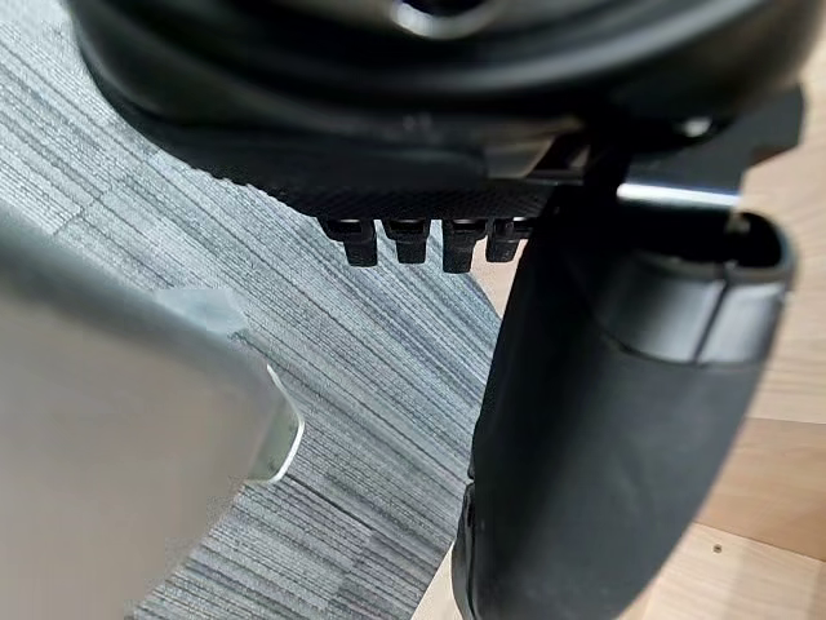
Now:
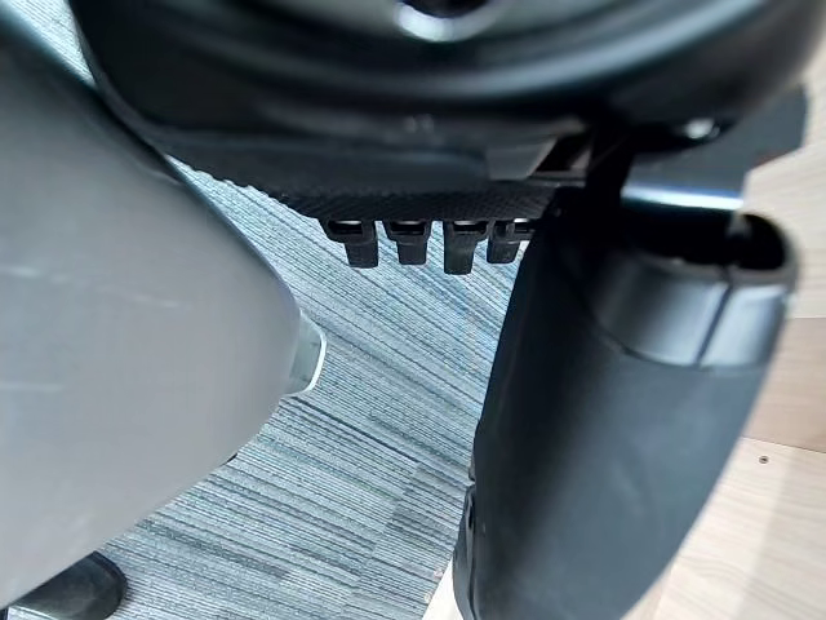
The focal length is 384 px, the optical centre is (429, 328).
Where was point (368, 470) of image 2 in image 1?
[317, 536]
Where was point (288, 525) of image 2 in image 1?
[216, 595]
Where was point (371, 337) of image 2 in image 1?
[339, 388]
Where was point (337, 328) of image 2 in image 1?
[304, 376]
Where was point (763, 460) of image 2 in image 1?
[717, 549]
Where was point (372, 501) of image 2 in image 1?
[316, 573]
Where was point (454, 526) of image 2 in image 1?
[404, 605]
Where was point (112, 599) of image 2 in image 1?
out of view
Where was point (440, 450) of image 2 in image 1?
[398, 517]
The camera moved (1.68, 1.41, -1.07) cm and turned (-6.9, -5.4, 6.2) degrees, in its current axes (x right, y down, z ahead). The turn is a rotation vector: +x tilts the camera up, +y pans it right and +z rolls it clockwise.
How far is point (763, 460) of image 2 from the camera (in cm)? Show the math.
Same point in image 1: (717, 549)
Lens distortion: small
Without the rotation = (717, 549) rotated by (6.9, 5.4, -6.2) degrees = (780, 472)
Disparity in x = 780 - 763 = 17 px
Pixels from centre = 780 - 429 = 351 px
Depth = (focal length × move right - pixels from centre × move ahead) / disparity = (384 × 1.68 - 351 × (-1.07)) / 17 = (645.12 - (-375.57)) / 17 = 1020.69 / 17 = 60.0 cm
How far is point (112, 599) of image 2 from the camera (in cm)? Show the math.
Same point in image 1: out of view, so can't triangulate
Depth ≈ 39.6 cm
